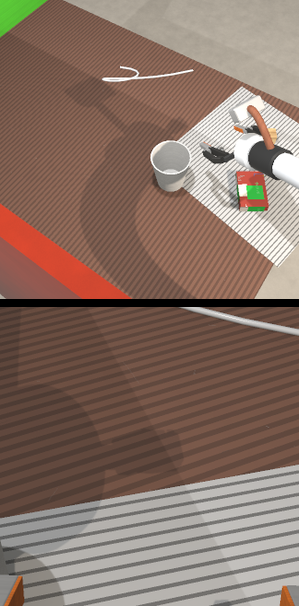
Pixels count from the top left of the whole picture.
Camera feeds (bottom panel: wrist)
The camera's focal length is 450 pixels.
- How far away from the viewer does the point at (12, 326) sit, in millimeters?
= 417
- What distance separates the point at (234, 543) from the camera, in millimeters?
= 286
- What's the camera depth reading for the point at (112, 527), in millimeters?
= 293
